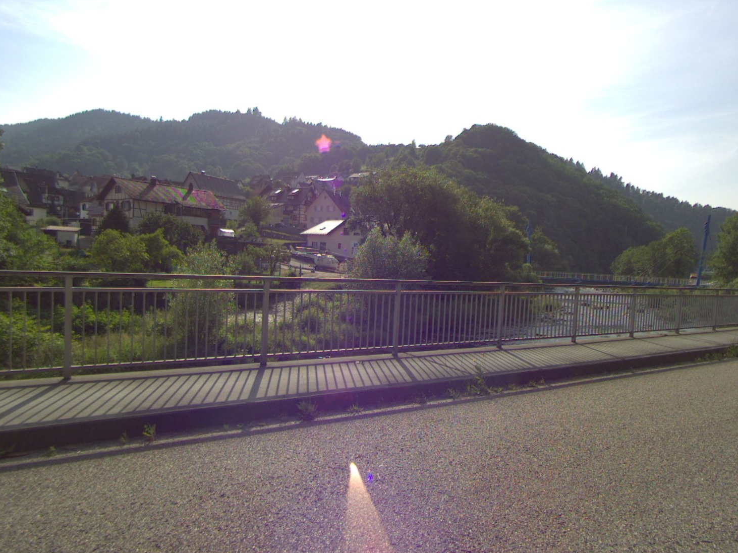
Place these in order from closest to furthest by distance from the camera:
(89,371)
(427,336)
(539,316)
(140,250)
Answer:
(427,336), (539,316), (89,371), (140,250)

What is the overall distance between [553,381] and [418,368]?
2.03 metres

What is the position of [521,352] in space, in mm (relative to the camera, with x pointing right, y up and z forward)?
(2598, -1251, 8580)

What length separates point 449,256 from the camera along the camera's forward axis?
2641 inches

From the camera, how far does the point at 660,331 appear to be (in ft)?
41.7

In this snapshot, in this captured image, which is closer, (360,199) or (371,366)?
(371,366)

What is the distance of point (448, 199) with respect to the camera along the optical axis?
58.0 m

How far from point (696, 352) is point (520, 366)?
559 centimetres

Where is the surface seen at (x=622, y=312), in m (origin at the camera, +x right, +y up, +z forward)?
(6.11, -0.85, 12.27)

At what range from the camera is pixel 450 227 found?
62.1 metres

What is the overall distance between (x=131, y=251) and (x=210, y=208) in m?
39.9

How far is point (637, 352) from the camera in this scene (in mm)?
9674

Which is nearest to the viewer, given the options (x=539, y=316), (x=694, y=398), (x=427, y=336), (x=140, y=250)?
(x=694, y=398)

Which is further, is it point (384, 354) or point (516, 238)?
point (516, 238)

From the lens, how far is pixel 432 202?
6039cm

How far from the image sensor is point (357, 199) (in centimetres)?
6778

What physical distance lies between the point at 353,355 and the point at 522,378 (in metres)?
2.50

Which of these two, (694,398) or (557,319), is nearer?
(694,398)

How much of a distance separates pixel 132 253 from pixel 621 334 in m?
36.6

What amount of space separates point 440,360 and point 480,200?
68.7 m

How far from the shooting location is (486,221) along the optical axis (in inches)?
2515

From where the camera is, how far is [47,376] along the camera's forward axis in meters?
21.5

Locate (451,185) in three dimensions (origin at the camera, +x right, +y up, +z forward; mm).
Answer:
(10003, 10632, 60975)
